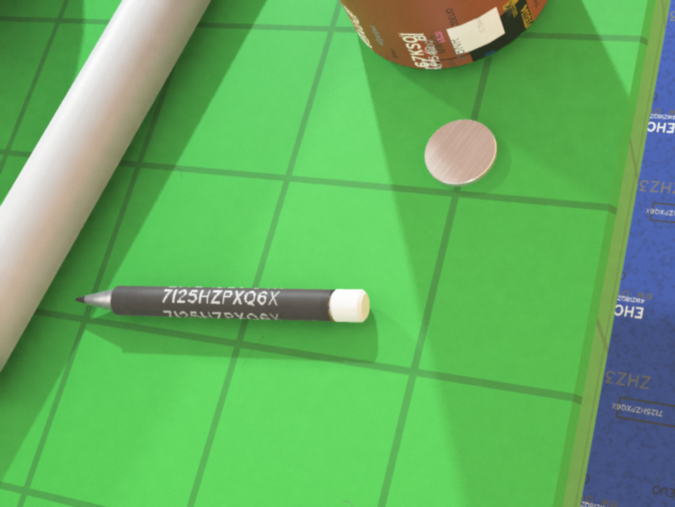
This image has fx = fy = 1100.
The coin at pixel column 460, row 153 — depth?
Approximately 31.8 cm.

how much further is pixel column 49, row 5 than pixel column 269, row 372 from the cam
Pixel column 49, row 5 sits 8.9 cm further back.

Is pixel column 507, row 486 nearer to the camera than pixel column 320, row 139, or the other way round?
Going with pixel column 507, row 486.

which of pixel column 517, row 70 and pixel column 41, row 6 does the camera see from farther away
Pixel column 41, row 6 is further away.

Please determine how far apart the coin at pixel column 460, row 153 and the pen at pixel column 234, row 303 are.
My estimate is 7.8 cm.

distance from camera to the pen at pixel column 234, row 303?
That's 31.5 cm.

